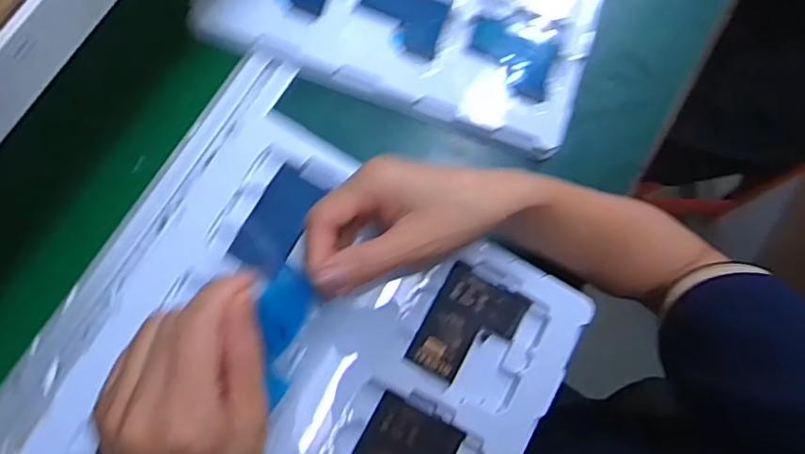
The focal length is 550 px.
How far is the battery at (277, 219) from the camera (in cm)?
38.6
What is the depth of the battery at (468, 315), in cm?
38.5
